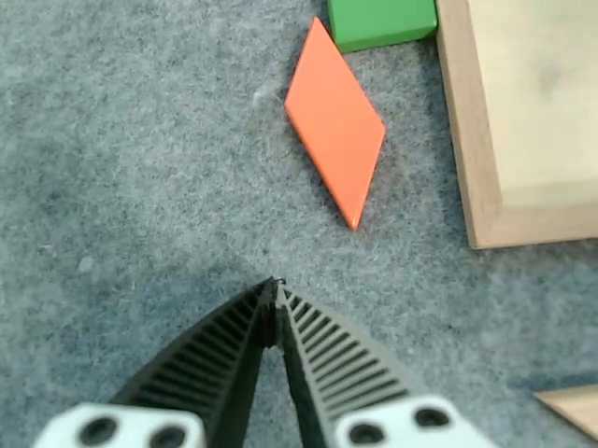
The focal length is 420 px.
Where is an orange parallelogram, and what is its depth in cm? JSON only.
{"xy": [334, 122], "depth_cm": 13.6}
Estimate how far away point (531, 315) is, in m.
0.13
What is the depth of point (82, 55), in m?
0.17
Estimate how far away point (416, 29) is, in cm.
14.0
